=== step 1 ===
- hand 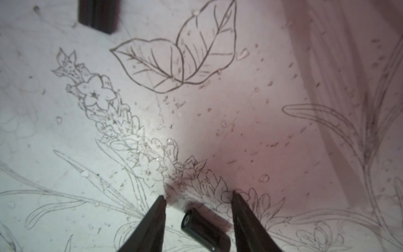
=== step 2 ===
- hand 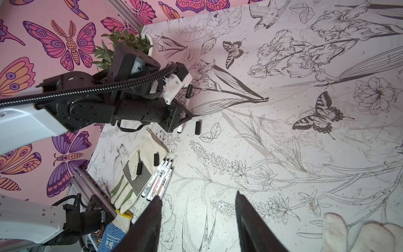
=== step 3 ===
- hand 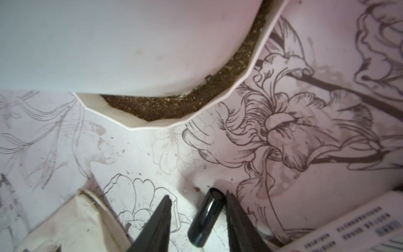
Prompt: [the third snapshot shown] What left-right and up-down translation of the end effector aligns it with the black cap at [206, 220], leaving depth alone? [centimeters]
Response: right 0.7 cm, down 0.6 cm

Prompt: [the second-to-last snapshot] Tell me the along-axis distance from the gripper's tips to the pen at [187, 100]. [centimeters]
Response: 34.0 cm

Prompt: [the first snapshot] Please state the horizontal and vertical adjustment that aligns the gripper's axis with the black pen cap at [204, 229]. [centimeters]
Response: right 0.6 cm, down 1.9 cm

